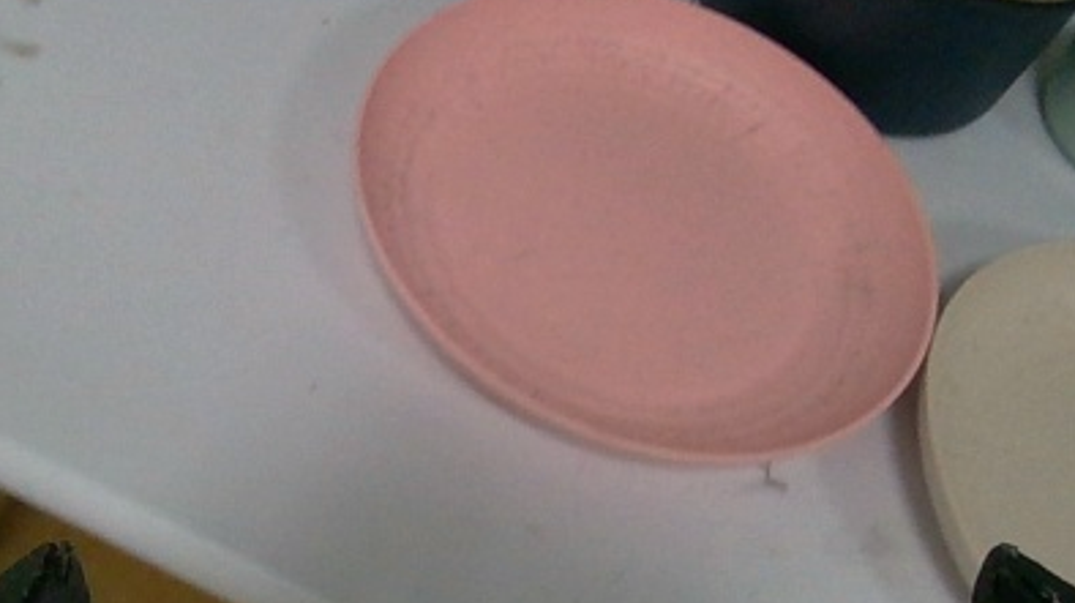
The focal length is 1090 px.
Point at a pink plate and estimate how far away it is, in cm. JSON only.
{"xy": [637, 219], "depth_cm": 43.1}
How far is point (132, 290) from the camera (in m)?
0.372
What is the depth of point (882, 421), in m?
0.406
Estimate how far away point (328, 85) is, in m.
0.447
